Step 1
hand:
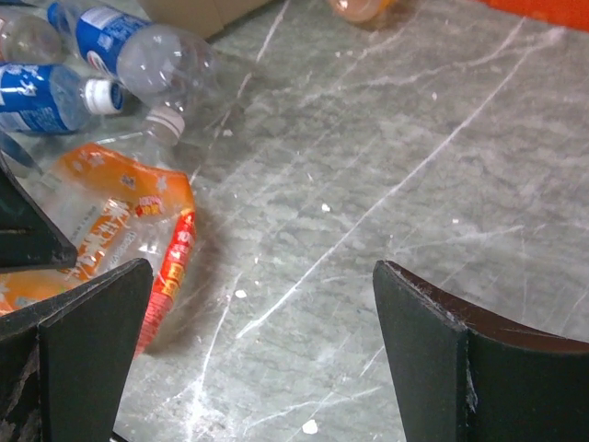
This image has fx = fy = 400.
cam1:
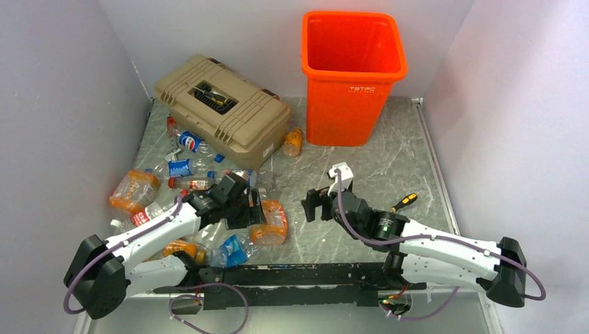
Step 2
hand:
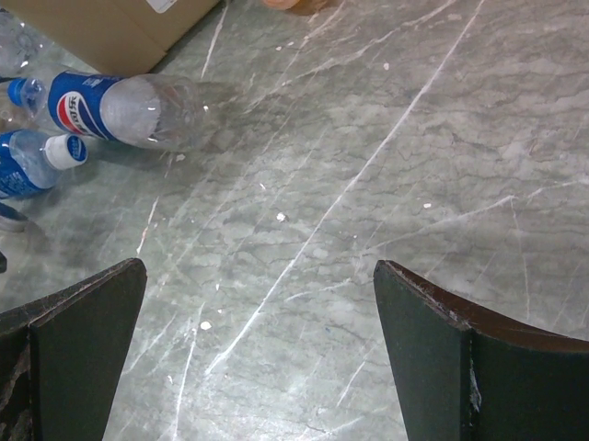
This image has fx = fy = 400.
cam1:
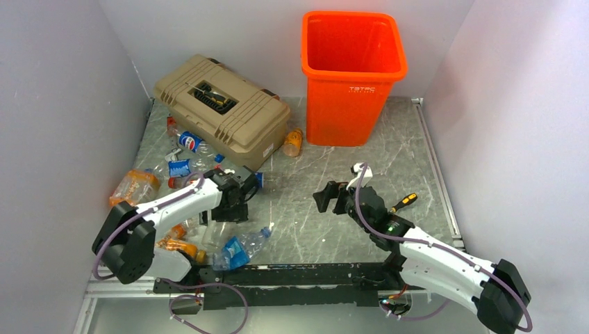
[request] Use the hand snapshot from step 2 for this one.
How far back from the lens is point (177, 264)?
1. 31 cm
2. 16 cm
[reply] 1
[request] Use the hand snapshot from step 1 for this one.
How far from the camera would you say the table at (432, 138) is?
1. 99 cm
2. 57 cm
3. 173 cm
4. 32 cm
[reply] 4
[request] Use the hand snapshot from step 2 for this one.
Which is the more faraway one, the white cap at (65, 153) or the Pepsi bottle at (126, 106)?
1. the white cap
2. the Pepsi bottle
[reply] 1
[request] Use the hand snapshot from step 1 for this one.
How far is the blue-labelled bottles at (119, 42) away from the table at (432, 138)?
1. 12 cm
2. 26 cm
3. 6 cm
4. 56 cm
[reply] 2
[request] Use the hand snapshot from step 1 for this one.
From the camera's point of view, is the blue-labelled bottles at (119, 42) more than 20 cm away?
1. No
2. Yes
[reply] 2
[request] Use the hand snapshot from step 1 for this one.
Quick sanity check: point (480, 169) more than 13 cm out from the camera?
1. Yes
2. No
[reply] 1
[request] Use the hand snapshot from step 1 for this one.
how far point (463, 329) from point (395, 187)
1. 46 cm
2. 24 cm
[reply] 2
